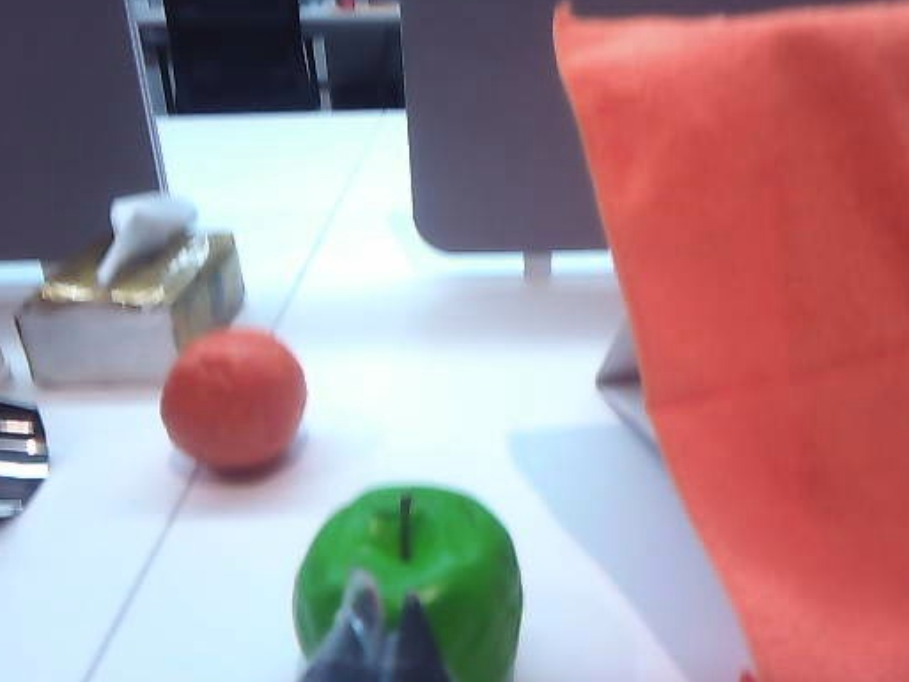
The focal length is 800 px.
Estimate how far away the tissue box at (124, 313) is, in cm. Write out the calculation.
Real span ~ 15.2 cm
Endpoints: (18, 324), (242, 301)
Span in the image = sqrt((242 - 18)**2 + (324 - 301)**2) = 225 px
Distance = focal length * real span / span in the image = 800 * 15.2 / 225 = 54.0 cm
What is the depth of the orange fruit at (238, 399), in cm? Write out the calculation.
Real span ~ 7.0 cm
Endpoints: (162, 399), (305, 399)
Span in the image = 305 - 162 = 143 px
Distance = focal length * real span / span in the image = 800 * 7.0 / 143 = 39.2 cm
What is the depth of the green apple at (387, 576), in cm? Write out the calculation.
Real span ~ 7.6 cm
Endpoints: (308, 549), (519, 621)
Span in the image = sqrt((519 - 308)**2 + (621 - 549)**2) = 223 px
Distance = focal length * real span / span in the image = 800 * 7.6 / 223 = 27.3 cm
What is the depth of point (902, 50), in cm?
28.2
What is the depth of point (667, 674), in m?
0.303
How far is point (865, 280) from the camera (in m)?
0.287
